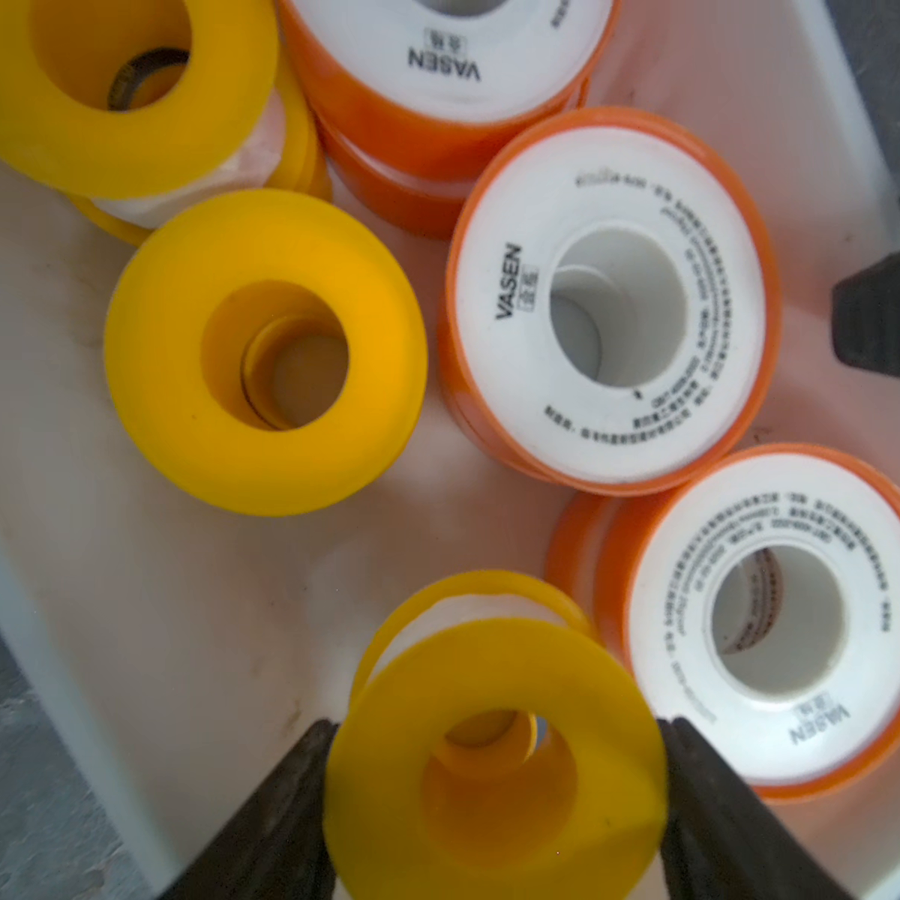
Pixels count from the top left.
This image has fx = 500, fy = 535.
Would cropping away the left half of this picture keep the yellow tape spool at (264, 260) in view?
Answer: no
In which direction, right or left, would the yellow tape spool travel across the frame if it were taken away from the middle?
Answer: left
